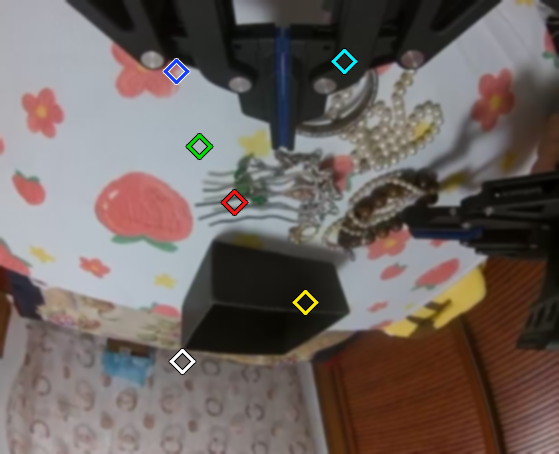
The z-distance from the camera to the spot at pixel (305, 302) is 22.7 cm.
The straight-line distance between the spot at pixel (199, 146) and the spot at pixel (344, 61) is 11.6 cm.
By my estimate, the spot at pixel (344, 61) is 6.6 cm from the camera.
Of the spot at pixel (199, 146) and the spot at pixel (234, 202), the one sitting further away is the spot at pixel (234, 202).
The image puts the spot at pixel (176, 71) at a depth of 12.3 cm.
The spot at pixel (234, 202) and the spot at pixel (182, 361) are 206.0 cm apart.
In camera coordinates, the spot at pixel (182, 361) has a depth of 183.7 cm.
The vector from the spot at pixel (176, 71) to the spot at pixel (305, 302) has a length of 19.4 cm.
